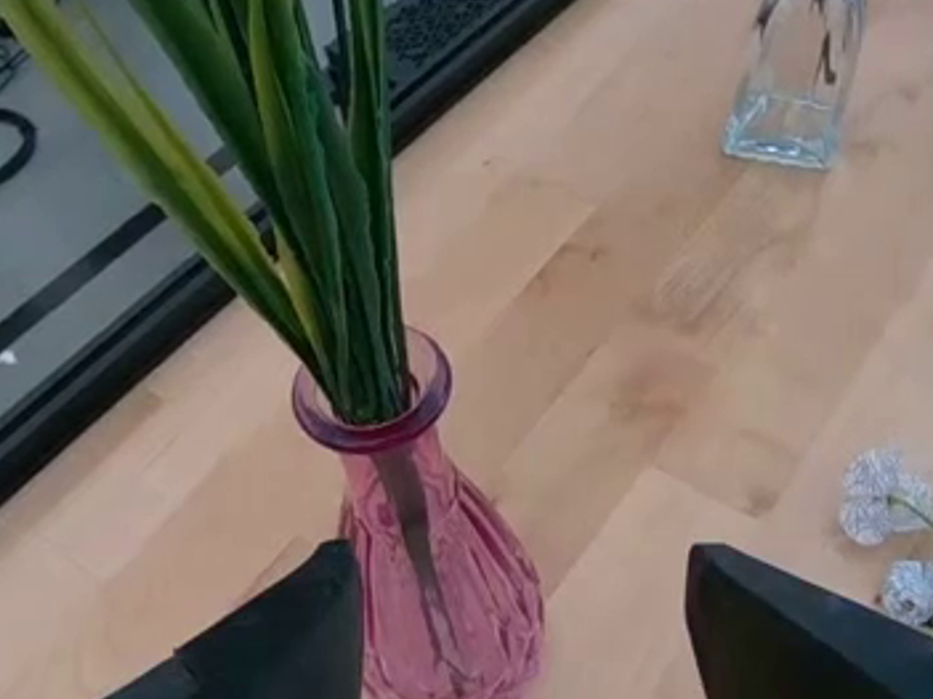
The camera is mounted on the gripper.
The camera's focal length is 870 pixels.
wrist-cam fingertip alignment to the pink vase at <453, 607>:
1 centimetre to the left and 7 centimetres down
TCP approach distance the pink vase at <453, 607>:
11 centimetres
